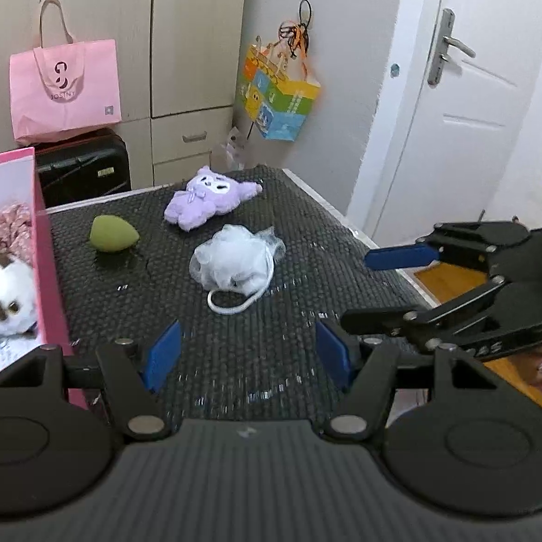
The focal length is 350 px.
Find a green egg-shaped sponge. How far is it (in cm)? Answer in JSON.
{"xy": [114, 234], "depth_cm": 34.4}
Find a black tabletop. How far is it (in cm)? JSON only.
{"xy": [241, 366], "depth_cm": 27.6}
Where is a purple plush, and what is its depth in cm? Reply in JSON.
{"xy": [208, 197], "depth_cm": 40.8}
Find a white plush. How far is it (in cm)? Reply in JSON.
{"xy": [3, 299], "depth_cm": 21.6}
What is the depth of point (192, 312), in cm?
31.7
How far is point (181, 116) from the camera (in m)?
1.16
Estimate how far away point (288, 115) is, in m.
0.90
